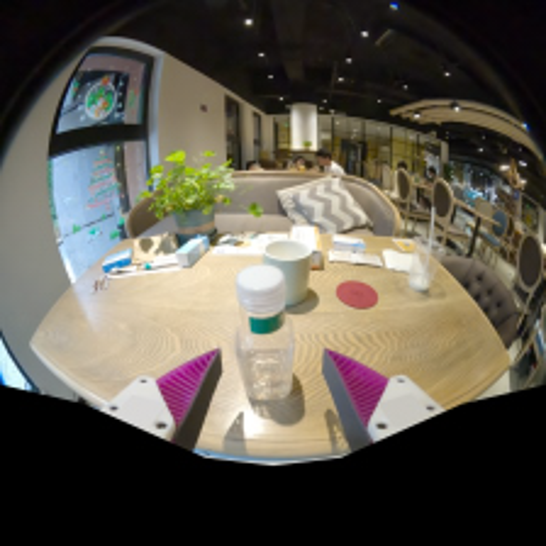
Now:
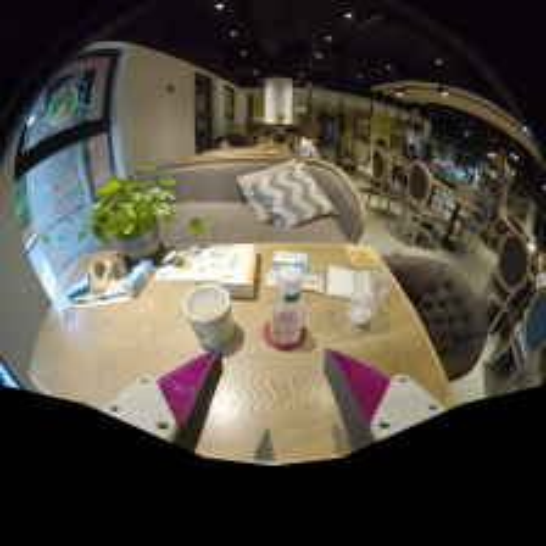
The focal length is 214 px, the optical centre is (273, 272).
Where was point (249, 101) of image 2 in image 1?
[275, 128]
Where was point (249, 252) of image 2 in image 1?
[312, 231]
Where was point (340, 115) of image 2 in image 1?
[361, 143]
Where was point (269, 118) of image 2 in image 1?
[296, 144]
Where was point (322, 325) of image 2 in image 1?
[390, 290]
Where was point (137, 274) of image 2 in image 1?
[193, 245]
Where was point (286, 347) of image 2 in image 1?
[362, 305]
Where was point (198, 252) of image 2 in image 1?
[255, 236]
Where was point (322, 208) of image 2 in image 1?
[359, 219]
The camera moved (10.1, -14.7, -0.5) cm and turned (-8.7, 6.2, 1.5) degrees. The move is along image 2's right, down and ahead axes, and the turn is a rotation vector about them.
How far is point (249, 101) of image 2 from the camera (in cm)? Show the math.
Match in image 1: (275, 128)
Lens distortion: too large to triangulate
Depth by eye ≈ 441.8 cm
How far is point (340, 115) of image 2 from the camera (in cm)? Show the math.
Match in image 1: (361, 143)
Lens distortion: too large to triangulate
Depth by eye ≈ 450.0 cm
